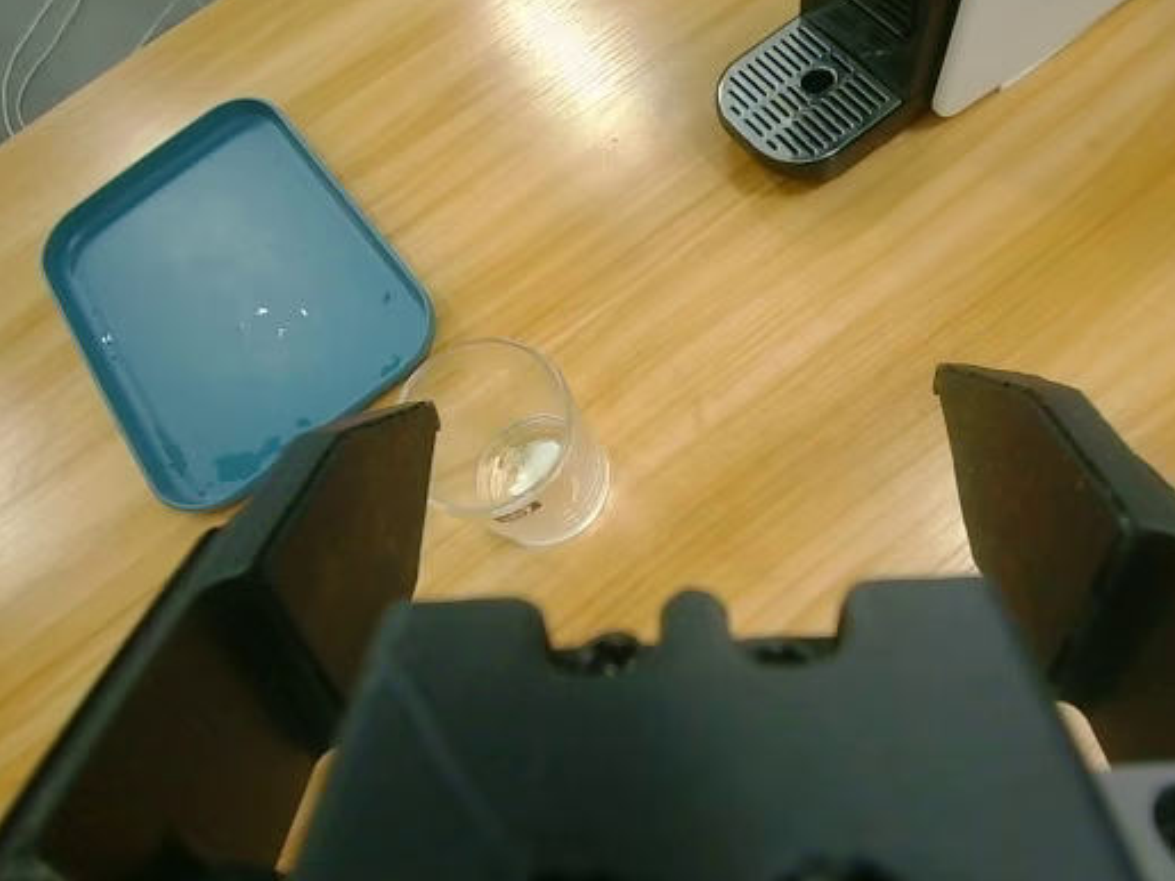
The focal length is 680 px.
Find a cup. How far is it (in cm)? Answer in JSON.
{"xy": [553, 498], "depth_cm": 28.3}
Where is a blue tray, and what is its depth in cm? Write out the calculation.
Location: (240, 306)
Endpoints: (103, 392), (355, 206)
Size in the image = √((355 − 103)² + (392 − 206)²) = 313 px
Physical size ≈ 17.0 cm
Depth = focal length × physical size ÷ size in the image = 680 × 17.0 ÷ 313 = 36.9 cm
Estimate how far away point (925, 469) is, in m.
0.318
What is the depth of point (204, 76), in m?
0.445
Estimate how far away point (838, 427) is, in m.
0.328
